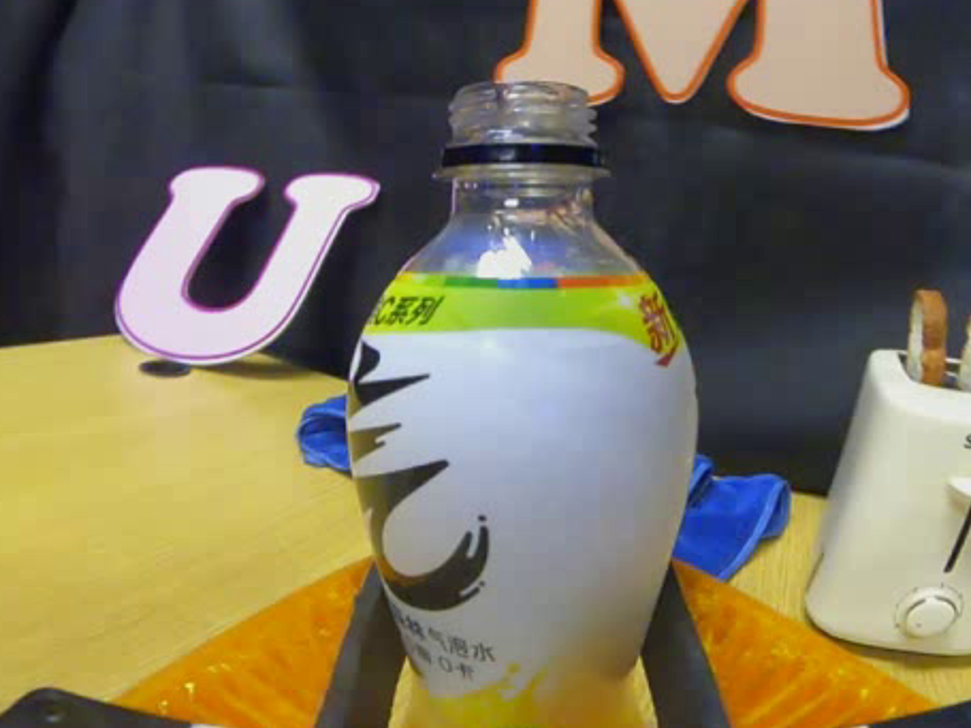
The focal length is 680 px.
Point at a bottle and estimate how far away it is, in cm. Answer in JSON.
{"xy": [526, 408], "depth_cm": 8.3}
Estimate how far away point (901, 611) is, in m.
0.238
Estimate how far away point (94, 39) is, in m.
0.683
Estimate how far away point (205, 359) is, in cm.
56.6
